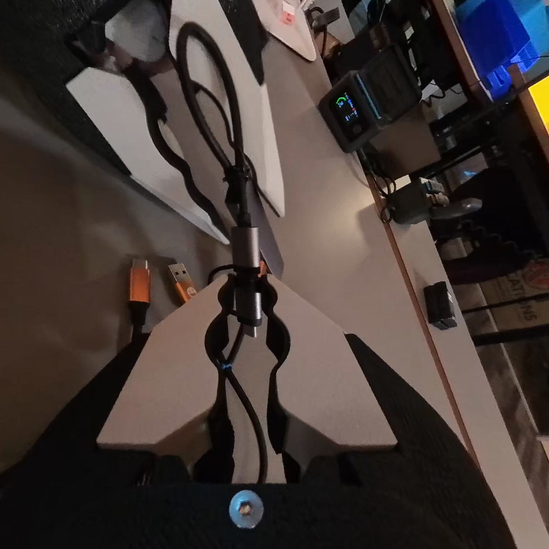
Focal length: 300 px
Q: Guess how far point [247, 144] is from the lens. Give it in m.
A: 0.14 m.
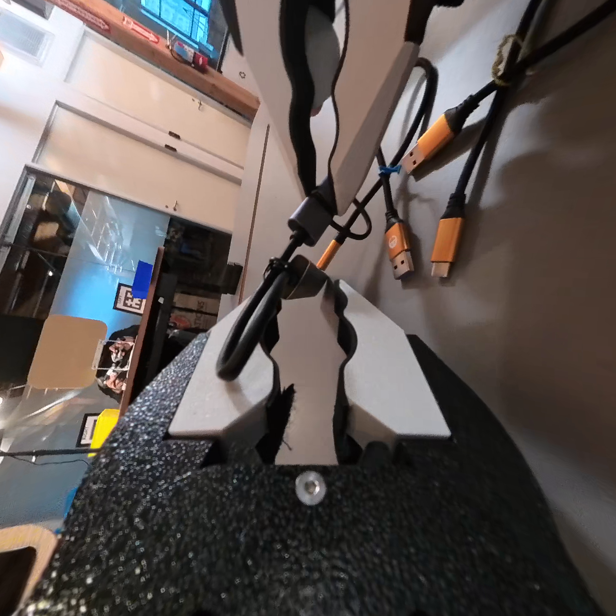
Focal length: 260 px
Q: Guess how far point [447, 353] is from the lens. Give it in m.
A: 0.12 m.
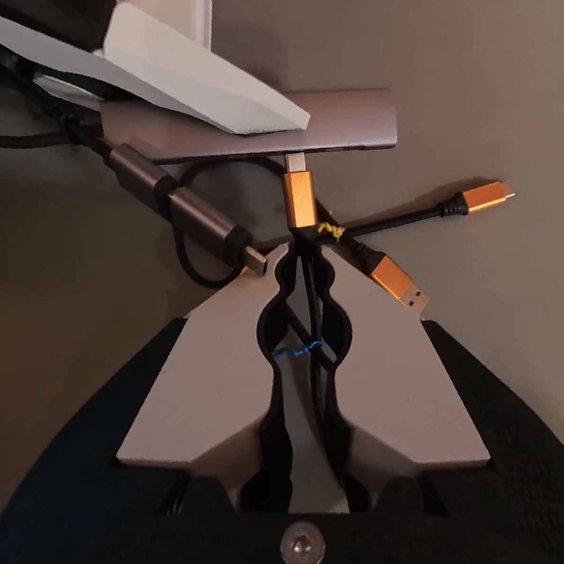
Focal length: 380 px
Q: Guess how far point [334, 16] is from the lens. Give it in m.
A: 0.19 m.
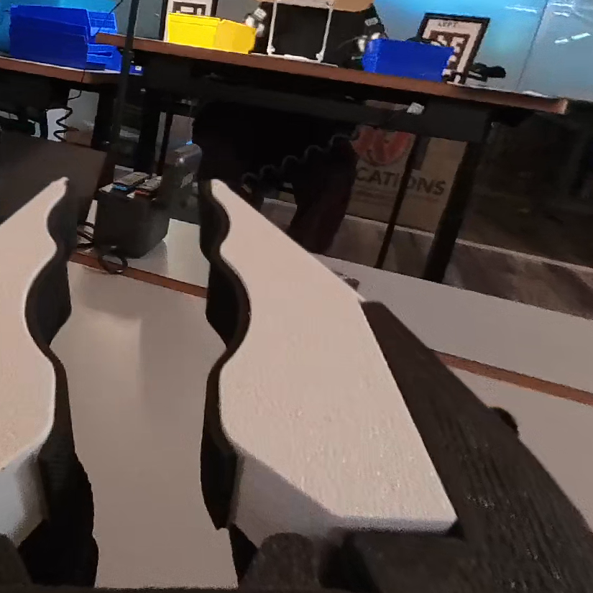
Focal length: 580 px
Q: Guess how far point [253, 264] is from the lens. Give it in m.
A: 0.10 m.
